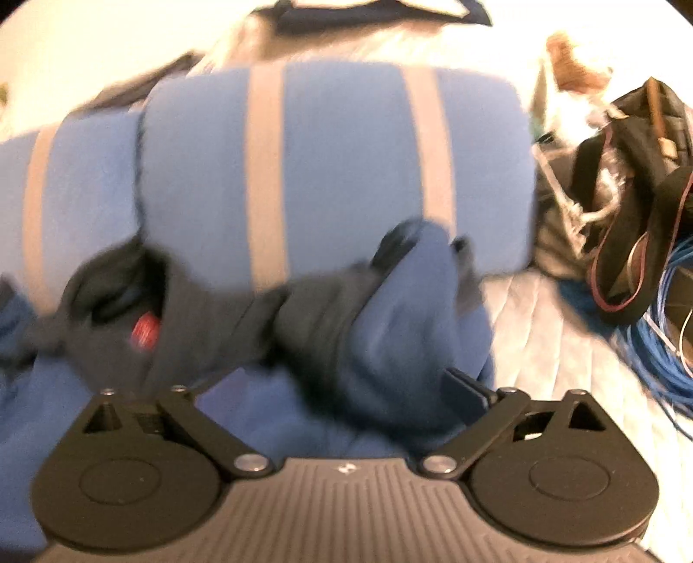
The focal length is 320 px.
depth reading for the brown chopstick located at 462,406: not in frame
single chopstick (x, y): not in this picture
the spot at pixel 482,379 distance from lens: 225 millimeters
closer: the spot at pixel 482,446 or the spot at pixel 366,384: the spot at pixel 482,446
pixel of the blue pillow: 338,165
